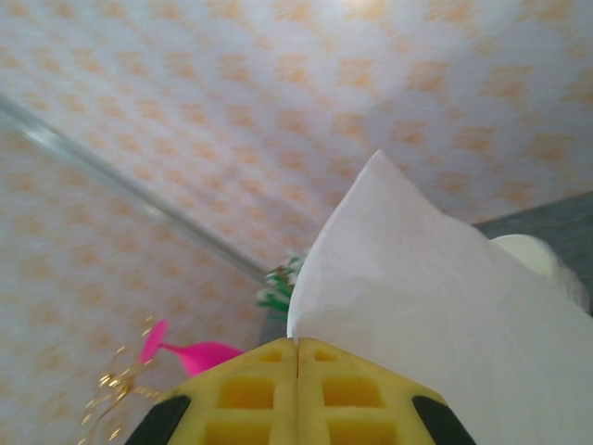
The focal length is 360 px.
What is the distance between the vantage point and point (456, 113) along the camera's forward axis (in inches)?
19.70

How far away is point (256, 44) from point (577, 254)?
1.724 ft

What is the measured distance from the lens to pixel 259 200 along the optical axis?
809mm

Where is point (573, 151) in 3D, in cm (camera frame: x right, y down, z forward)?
(37.4, -9.3, 49.2)

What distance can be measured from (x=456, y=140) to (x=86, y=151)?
79.6 cm

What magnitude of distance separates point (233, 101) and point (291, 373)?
0.586 meters

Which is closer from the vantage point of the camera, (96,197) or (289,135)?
(289,135)

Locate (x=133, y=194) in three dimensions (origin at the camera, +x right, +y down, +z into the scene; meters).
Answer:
(-0.416, -0.063, 0.902)

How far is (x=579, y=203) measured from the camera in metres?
0.523

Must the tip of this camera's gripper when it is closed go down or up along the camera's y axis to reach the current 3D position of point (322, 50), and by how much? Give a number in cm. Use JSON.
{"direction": "up", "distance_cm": 26.2}

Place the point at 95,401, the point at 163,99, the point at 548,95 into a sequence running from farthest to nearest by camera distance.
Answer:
the point at 95,401, the point at 163,99, the point at 548,95

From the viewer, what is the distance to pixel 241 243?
1000mm

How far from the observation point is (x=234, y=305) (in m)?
1.020

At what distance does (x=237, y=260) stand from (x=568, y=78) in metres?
0.841

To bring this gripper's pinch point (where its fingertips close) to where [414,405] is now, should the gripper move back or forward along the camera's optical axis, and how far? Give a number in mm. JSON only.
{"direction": "back", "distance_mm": 33}

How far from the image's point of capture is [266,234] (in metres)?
0.918

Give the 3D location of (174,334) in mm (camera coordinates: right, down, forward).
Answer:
(-311, 284, 892)

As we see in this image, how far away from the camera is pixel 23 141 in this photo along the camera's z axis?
0.792m

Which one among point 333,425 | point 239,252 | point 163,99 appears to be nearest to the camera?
point 333,425

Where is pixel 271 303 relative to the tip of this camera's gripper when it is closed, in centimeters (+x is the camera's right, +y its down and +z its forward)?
(-5.0, 10.7, 51.9)

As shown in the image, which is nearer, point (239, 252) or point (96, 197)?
point (96, 197)

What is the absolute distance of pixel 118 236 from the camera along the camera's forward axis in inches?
34.09

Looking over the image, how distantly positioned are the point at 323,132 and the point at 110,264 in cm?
59.2

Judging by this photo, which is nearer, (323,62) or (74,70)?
(323,62)

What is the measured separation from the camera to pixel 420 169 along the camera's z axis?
23.60 inches

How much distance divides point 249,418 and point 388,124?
0.541 metres

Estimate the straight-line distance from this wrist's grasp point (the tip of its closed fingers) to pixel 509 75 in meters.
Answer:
0.479
